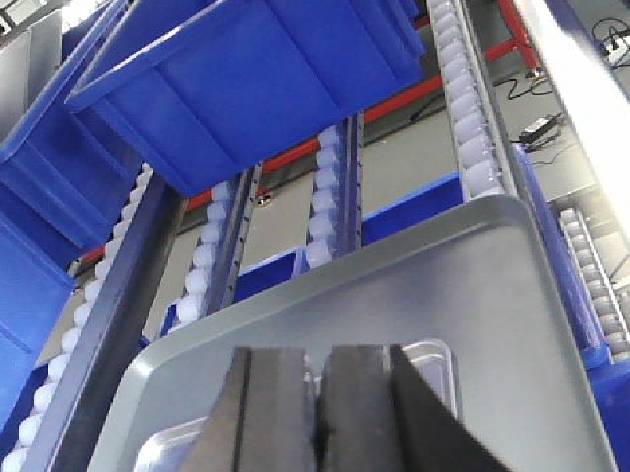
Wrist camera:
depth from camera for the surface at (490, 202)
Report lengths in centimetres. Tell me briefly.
About 44.1 cm from the camera.
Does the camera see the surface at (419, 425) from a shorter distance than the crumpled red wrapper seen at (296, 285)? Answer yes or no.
This photo doesn't show any crumpled red wrapper.
